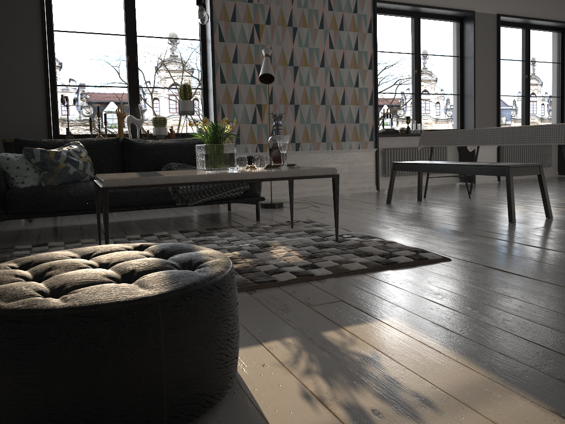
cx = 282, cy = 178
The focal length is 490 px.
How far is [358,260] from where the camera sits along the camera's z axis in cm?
266

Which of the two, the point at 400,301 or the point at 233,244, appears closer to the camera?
the point at 400,301

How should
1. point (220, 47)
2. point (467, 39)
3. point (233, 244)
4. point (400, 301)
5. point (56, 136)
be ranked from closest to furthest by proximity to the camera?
point (400, 301) < point (233, 244) < point (56, 136) < point (220, 47) < point (467, 39)

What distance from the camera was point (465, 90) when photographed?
759cm

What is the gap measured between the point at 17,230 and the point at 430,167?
380cm

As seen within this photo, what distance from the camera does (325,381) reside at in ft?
4.43

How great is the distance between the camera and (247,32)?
5.97 metres

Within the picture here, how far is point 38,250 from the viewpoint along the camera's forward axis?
10.5 ft

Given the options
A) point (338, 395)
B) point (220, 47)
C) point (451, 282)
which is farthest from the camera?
point (220, 47)

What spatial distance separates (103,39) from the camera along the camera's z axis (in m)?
34.1

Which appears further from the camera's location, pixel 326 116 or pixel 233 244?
pixel 326 116

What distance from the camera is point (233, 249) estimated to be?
10.0 feet

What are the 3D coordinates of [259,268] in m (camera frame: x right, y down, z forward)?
(-0.12, 0.47, 2.57)

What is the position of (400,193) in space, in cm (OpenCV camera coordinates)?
(156, 20, 645)

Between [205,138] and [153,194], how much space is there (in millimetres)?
990

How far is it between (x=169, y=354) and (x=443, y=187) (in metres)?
6.60

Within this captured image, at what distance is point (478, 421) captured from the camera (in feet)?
3.74

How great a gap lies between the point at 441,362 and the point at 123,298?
0.95 meters

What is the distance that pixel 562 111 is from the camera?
28.2ft

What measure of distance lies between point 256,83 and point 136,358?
5.25m

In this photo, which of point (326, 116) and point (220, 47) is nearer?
point (220, 47)

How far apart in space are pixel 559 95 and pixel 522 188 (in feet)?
9.69

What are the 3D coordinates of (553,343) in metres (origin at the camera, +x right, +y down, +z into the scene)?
(0.87, 0.53, 1.56)
